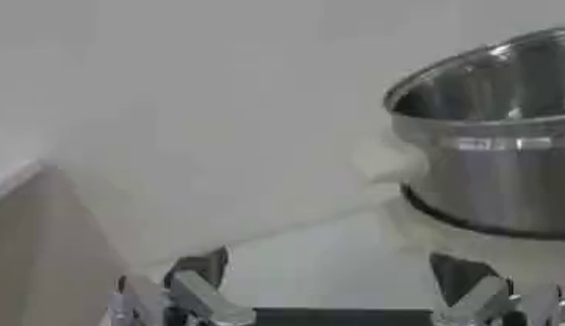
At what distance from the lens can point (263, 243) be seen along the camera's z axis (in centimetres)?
75.9

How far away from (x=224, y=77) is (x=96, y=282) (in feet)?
1.264

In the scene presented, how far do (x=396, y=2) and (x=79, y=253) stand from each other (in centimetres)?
59.6

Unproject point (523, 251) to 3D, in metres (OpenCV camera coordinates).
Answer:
(0.143, 0.052, 0.302)

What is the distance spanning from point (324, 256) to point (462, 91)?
0.290 m

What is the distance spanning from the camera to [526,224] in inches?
11.36

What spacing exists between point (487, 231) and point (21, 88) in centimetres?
66.0

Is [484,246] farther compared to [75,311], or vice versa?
[75,311]

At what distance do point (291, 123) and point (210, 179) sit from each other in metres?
0.146

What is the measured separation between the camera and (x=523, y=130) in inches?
10.58

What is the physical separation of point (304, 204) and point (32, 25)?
0.450m

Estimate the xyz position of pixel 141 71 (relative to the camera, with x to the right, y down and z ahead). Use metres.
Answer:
(-0.193, -0.127, 0.715)

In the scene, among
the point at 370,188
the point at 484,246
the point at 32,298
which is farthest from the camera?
the point at 32,298

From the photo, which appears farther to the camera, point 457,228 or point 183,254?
point 183,254

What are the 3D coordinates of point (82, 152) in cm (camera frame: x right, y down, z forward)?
(-28.8, -1.6, 75.7)

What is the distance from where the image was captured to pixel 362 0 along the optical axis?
0.671 m

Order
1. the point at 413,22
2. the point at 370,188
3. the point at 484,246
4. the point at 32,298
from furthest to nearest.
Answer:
the point at 32,298 → the point at 370,188 → the point at 413,22 → the point at 484,246

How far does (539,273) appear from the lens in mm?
305

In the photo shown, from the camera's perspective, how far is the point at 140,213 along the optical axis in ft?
2.575

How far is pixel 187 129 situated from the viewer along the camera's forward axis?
739mm

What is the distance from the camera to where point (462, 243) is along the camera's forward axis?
1.094 ft

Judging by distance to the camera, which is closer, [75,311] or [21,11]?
[21,11]

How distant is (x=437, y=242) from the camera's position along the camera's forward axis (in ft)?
1.161
